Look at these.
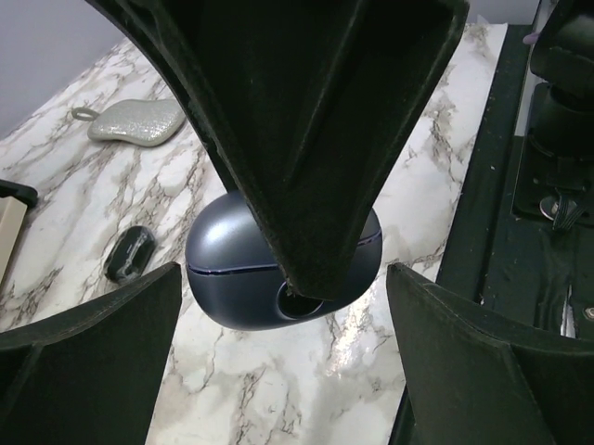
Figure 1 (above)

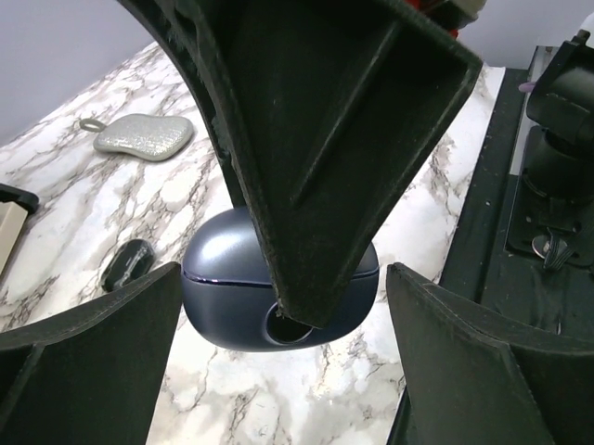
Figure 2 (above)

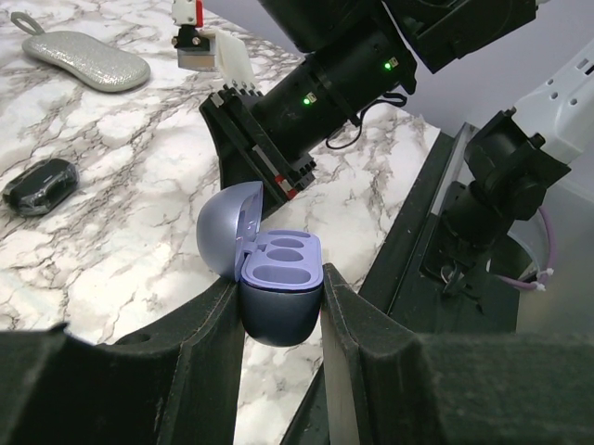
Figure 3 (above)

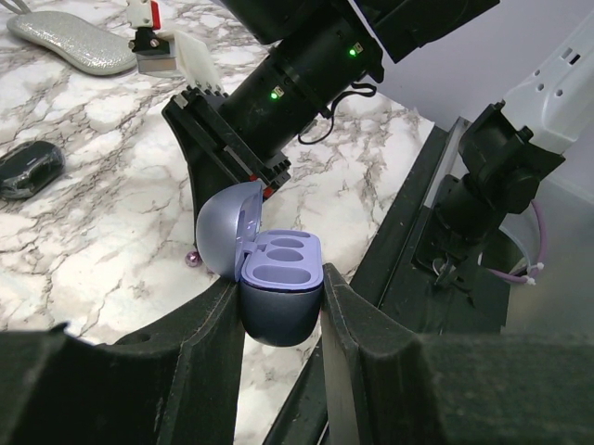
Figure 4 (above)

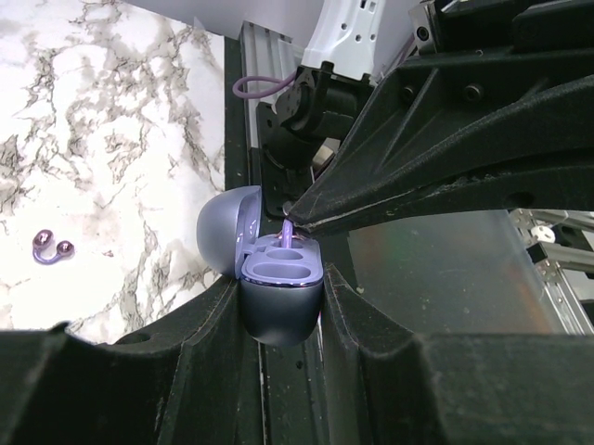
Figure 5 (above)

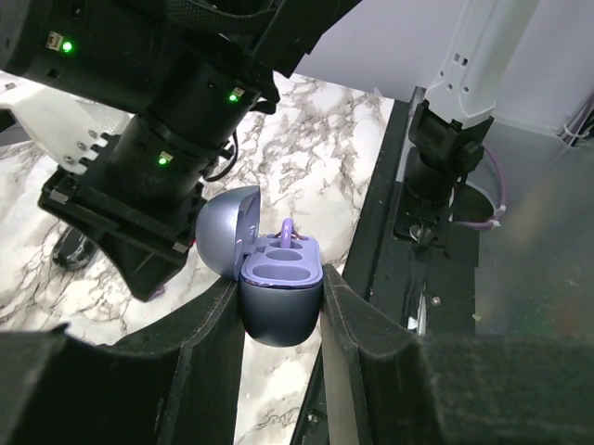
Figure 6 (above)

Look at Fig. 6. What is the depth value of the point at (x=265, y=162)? ~54.5 centimeters
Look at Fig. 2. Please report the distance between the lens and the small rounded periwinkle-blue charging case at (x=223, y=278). ~10.2 centimeters
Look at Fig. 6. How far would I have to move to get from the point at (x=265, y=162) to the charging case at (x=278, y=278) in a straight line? ~44.6 centimeters
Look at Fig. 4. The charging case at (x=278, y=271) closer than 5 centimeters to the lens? no
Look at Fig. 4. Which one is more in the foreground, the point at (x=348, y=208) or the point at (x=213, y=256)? the point at (x=213, y=256)
